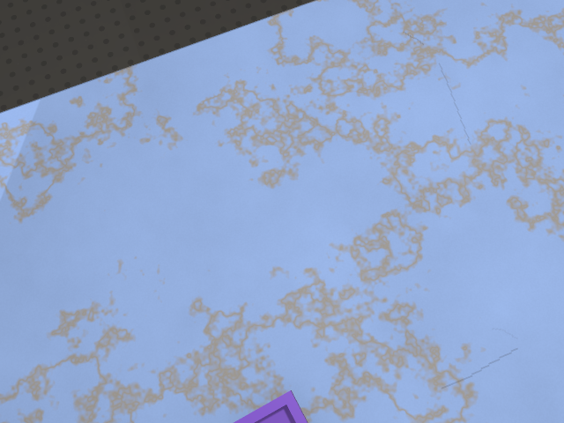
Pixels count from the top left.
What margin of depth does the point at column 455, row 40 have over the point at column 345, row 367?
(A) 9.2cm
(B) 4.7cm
B
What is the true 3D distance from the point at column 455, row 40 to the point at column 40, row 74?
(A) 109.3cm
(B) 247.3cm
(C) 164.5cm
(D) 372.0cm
A
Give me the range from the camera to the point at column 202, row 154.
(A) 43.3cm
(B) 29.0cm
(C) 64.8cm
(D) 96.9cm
B
